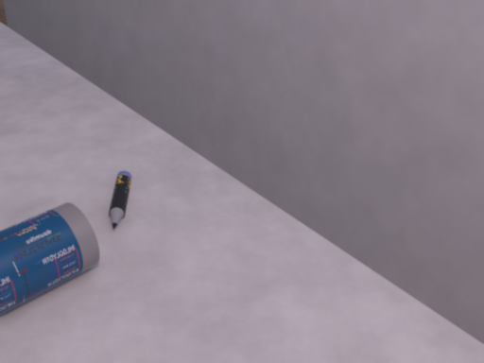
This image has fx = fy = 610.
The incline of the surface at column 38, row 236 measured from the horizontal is 27°.
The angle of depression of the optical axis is 31°.
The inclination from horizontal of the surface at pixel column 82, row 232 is 50°.
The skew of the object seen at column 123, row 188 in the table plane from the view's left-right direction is 87°.
